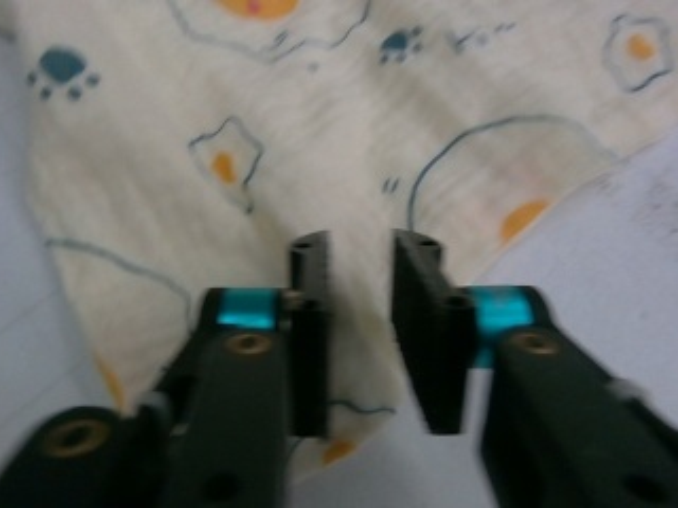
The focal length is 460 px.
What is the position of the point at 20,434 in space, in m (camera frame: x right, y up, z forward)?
(-0.071, -0.041, 0.098)

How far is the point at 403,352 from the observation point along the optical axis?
0.089 metres

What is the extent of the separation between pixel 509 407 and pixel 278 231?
0.204 ft

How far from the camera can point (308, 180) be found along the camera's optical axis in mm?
116

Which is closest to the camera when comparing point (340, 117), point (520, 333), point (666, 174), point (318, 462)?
point (520, 333)

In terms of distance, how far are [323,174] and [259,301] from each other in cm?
5.0

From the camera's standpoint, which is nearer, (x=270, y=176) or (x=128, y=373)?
(x=128, y=373)

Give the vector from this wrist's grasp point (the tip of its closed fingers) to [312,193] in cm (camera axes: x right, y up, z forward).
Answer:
(-0.9, 2.1, 0.1)

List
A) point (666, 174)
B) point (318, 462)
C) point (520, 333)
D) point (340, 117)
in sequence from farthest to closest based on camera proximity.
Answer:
point (666, 174)
point (340, 117)
point (318, 462)
point (520, 333)

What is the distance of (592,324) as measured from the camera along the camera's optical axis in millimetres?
131

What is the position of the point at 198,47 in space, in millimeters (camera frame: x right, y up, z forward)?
(-44, 64, 140)

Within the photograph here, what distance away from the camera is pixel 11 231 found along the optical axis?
11.6 centimetres

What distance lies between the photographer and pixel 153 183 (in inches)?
4.25

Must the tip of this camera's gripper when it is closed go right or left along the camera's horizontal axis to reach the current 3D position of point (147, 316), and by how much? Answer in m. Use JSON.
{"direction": "left", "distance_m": 0.042}

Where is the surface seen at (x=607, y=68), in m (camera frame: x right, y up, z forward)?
(0.099, 0.069, 0.176)

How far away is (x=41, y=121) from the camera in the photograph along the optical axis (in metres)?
0.117

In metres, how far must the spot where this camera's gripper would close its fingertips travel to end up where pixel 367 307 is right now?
0.013

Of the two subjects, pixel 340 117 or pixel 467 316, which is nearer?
pixel 467 316

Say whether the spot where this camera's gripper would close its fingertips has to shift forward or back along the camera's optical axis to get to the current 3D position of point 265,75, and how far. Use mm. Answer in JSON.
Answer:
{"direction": "forward", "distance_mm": 26}

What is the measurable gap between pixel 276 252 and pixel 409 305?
0.034 m

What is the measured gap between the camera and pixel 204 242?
103mm

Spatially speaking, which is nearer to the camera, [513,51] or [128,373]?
[128,373]

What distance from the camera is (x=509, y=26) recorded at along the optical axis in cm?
17.8

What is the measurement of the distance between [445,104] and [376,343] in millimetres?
93

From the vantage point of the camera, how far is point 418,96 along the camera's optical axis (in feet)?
0.506

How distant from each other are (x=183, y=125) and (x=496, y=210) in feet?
0.308

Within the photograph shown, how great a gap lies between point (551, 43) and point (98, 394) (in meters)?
0.190
